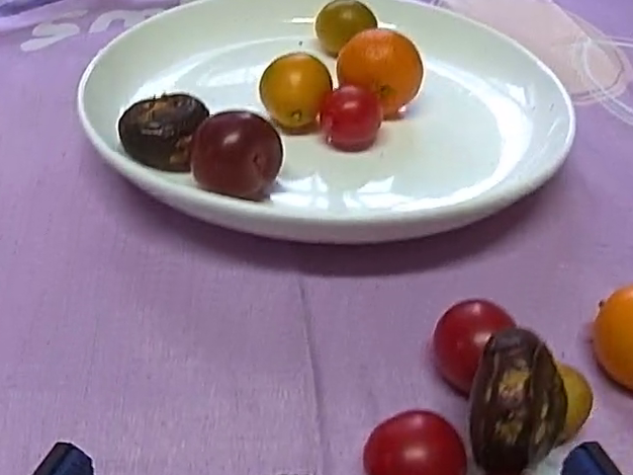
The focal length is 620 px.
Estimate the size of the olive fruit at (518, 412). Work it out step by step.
Real span ≈ 4.0 cm
Edge pixels: (518, 328), (518, 471)
Span in the image = 471 − 328 = 143 px
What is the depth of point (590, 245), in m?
0.272
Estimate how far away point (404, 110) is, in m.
0.332
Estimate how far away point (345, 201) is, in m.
0.272
